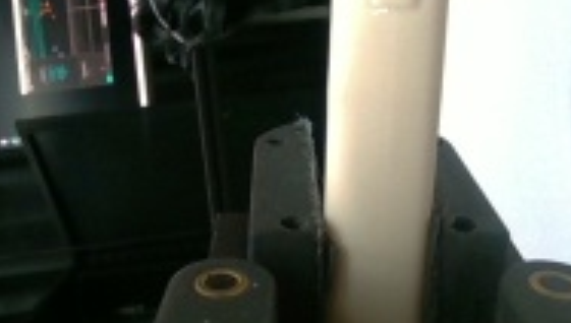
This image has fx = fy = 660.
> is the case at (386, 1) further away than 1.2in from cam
Yes.
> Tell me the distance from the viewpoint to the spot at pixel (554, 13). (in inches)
About 8.4in.
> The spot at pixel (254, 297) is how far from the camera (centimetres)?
About 7.2cm.
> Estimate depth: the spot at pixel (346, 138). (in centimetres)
About 7.8cm.
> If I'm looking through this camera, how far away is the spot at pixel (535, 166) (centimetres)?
About 23.9cm.
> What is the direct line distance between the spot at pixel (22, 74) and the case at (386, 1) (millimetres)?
About 1545mm.
